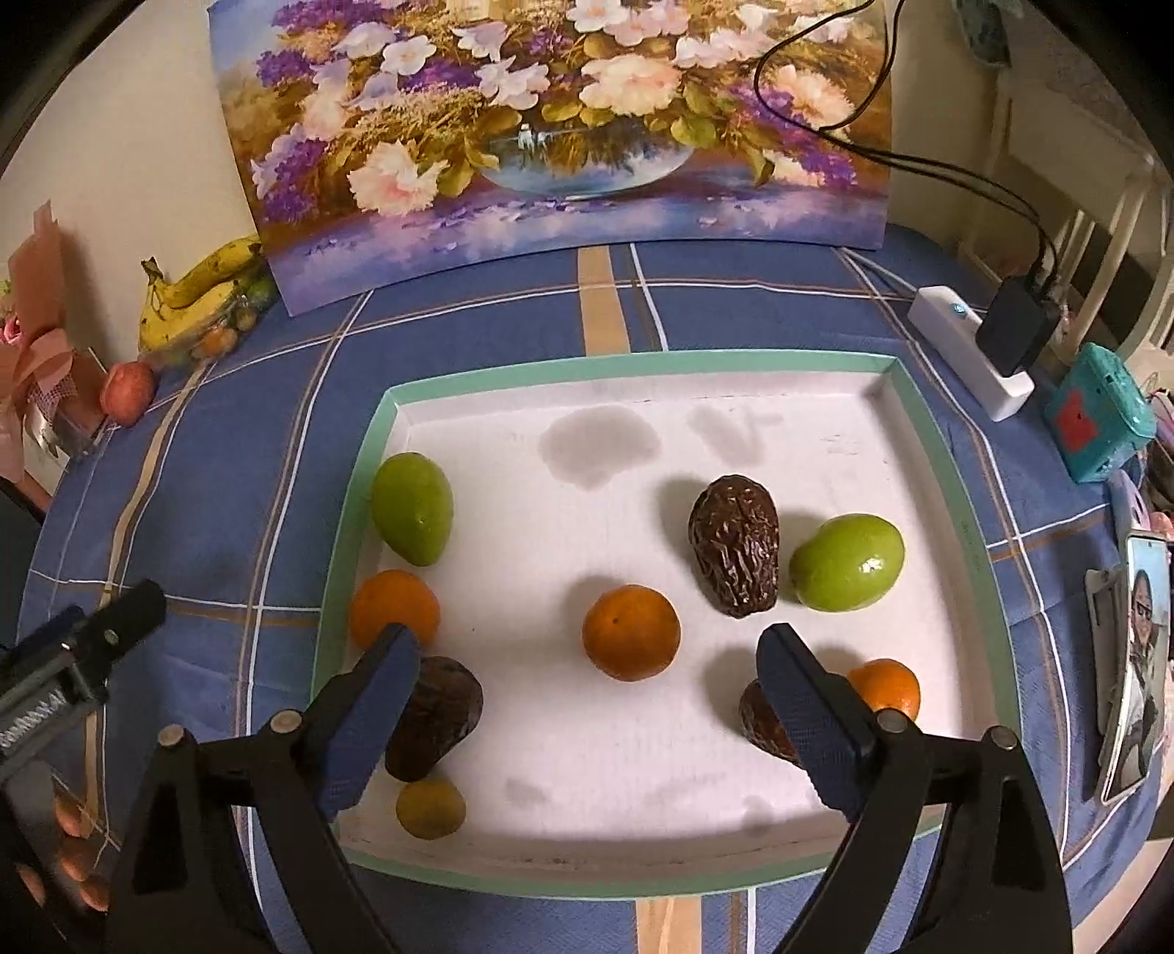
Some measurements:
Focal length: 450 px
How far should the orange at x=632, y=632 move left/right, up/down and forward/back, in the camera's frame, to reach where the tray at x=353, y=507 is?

12.7 centimetres to the left, then 4.3 centimetres up, then 4.3 centimetres forward.

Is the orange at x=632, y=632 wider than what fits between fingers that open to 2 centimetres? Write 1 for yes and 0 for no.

1

